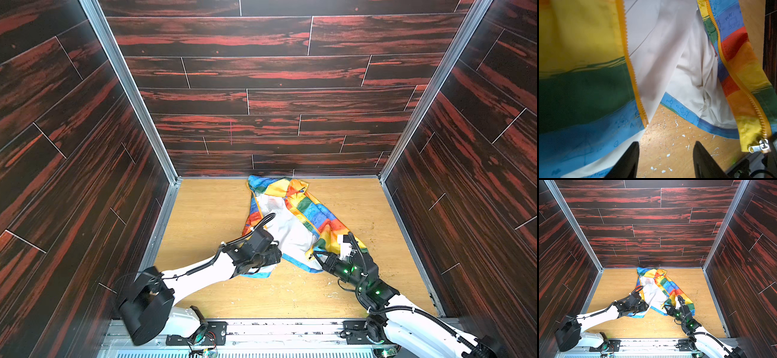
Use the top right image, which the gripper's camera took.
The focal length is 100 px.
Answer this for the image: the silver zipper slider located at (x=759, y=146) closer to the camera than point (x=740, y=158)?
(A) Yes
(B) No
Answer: (A) Yes
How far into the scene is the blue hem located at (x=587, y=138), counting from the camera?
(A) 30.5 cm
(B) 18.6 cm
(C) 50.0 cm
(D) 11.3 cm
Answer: (D) 11.3 cm
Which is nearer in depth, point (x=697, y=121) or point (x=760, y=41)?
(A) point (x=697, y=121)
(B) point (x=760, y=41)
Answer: (A) point (x=697, y=121)
